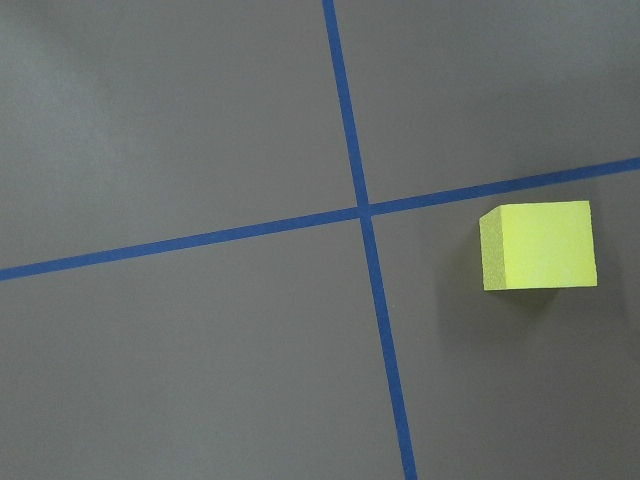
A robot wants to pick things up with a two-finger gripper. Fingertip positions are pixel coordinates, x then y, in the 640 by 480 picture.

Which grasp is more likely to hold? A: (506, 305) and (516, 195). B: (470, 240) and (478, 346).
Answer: A

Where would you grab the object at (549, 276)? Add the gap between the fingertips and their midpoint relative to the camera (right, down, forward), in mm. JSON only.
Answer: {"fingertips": [[530, 195], [540, 301]], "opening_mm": 81, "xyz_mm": [164, 5, 353]}

